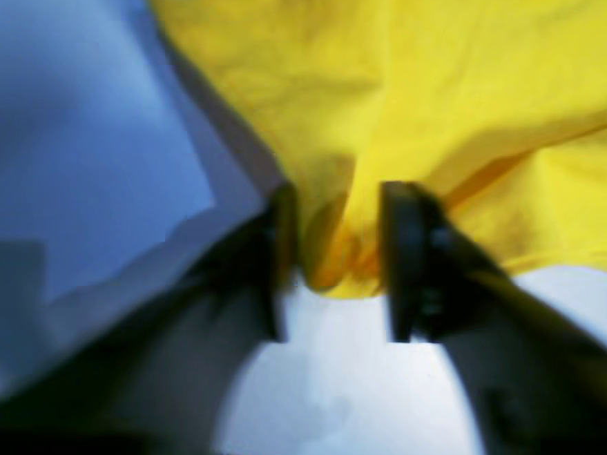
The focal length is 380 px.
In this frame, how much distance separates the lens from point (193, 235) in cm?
12.8

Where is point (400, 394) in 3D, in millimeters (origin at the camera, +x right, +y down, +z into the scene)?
(41, 70, 153)

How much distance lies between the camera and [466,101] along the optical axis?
13.2cm

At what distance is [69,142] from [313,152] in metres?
0.072

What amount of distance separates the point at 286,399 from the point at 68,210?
9.7cm

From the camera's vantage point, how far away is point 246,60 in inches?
4.81

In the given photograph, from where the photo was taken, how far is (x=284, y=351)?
0.142 metres

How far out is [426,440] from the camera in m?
0.157

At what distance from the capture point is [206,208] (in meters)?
0.128

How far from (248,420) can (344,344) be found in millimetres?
44

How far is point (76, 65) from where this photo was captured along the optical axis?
4.57 inches

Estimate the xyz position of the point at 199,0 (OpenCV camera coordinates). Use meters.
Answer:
(-0.031, -0.069, 0.119)

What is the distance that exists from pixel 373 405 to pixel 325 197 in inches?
3.56

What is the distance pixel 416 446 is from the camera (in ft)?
0.512

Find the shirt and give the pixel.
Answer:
[334, 266]
